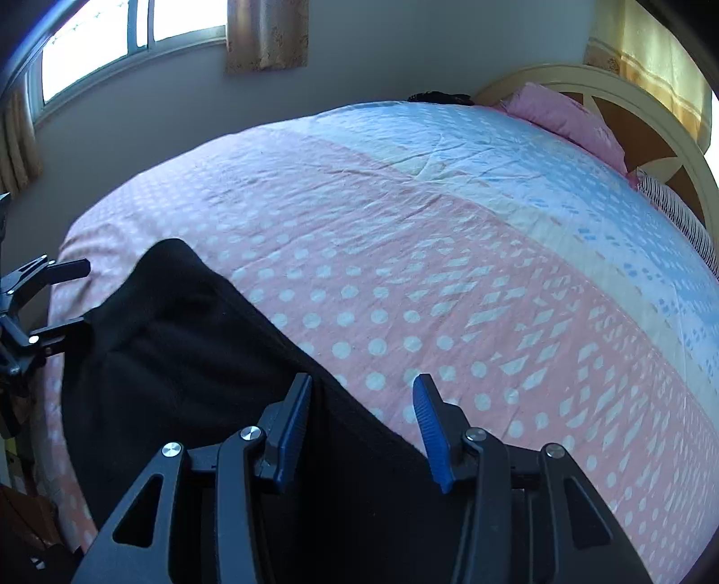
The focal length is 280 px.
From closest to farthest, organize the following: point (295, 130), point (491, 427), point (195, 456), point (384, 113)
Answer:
point (195, 456), point (491, 427), point (295, 130), point (384, 113)

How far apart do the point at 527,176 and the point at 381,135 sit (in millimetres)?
216

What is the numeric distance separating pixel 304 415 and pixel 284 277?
8.5 centimetres

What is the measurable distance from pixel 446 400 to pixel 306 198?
0.182 meters

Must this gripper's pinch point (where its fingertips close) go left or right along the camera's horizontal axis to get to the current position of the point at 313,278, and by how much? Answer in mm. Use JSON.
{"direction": "left", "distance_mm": 29}

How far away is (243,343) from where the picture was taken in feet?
0.423

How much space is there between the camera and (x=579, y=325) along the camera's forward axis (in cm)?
14.3

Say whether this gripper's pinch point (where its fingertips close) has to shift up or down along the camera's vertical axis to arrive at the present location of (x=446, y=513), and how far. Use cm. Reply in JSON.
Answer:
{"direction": "down", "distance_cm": 4.6}

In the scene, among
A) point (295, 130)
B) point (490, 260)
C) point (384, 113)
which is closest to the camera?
point (490, 260)

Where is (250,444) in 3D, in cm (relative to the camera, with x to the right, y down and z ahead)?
(-3.3, 4.0, 6.9)

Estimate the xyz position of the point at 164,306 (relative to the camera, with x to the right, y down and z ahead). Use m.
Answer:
(-0.119, -0.002, 0.136)

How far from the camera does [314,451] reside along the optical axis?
101 millimetres

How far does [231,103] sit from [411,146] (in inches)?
41.45

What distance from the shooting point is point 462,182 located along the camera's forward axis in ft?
0.834

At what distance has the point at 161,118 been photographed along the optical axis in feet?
2.200

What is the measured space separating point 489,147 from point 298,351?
460 millimetres

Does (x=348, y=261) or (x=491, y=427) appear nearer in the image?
(x=491, y=427)

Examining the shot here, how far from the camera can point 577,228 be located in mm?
225

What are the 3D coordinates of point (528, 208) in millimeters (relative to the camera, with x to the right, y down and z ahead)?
(172, -103, 234)

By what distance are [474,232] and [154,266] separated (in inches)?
9.18

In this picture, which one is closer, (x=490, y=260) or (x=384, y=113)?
(x=490, y=260)

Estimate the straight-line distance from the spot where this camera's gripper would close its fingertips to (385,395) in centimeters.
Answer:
1.8

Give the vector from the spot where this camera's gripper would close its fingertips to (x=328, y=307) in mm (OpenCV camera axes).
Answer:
(-19, -37, 13)

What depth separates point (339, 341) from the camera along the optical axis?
13.0cm

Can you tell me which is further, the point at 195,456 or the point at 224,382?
the point at 224,382

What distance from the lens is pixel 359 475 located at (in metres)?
0.095

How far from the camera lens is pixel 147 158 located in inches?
28.99
